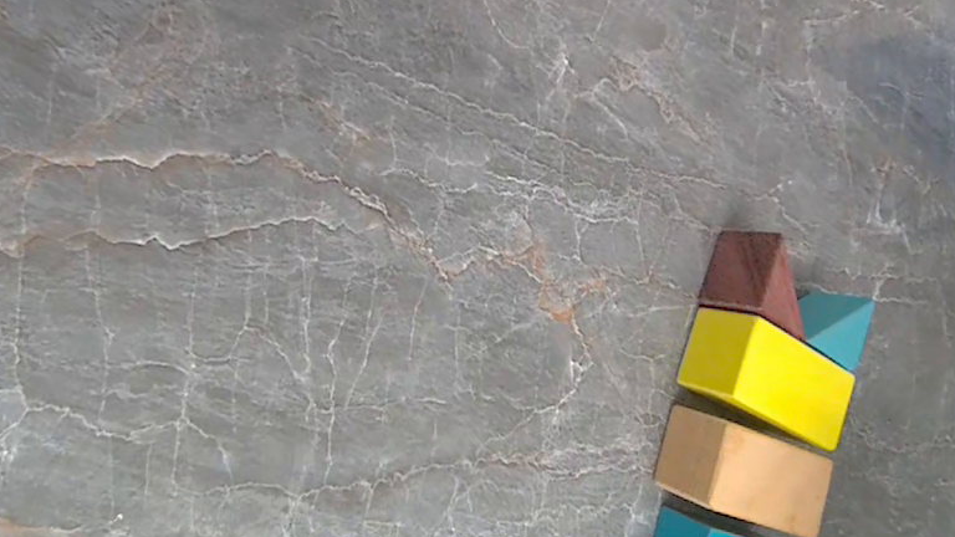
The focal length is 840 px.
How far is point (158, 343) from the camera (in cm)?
23.3
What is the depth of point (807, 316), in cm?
32.9
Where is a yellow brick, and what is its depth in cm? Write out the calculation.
Location: (750, 363)
Opposite edges: (690, 338), (847, 408)
Size in pixels = √((847 - 690)² + (408 - 338)²) = 172 px
Actual size ≈ 6.6 cm
Depth = focal length × actual size / size in pixels = 840 × 6.6 / 172 = 32.2 cm
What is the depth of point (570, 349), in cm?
29.7
